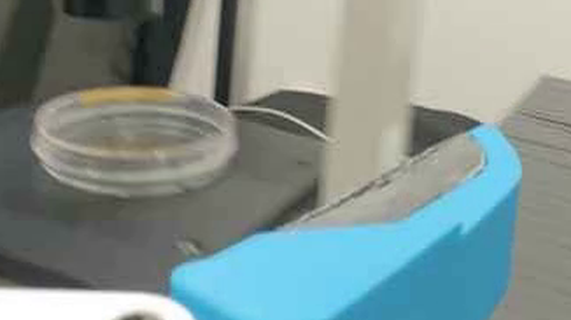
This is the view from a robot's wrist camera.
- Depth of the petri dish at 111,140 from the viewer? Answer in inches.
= 13.7
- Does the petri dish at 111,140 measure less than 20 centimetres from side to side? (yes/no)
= Yes
